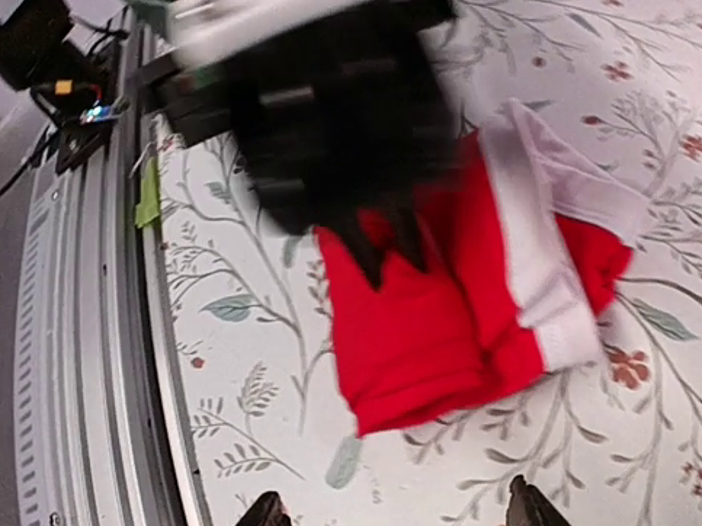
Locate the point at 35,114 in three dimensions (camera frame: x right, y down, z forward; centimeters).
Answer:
(-41.9, -19.2, 54.6)

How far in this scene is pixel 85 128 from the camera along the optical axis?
40.6 centimetres

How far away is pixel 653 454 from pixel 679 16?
0.224 m

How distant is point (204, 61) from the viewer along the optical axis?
0.213 feet

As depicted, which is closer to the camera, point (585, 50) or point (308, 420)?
point (308, 420)

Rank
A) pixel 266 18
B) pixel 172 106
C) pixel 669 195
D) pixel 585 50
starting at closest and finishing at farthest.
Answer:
pixel 266 18
pixel 172 106
pixel 669 195
pixel 585 50

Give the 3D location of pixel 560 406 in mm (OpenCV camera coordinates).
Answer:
(73, 51, 159)

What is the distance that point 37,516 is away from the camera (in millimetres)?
243

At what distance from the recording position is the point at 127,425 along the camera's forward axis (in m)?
0.243

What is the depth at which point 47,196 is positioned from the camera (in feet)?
1.326

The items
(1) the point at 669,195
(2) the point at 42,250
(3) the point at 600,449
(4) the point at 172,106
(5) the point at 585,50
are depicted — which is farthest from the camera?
(2) the point at 42,250

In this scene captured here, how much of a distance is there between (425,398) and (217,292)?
141mm

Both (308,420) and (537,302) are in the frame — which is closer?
(537,302)

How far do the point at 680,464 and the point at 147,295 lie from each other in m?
0.290

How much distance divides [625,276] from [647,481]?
77 millimetres

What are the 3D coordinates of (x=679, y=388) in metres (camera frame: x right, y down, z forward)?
(0.113, 0.044, 0.142)

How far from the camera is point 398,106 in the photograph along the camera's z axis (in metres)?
0.060

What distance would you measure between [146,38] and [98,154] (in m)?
0.170

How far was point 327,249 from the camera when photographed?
0.634ft

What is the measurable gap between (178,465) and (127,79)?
381mm

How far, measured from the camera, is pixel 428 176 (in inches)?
2.68

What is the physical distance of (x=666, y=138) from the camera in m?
0.182

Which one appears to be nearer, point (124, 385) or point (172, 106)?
point (172, 106)
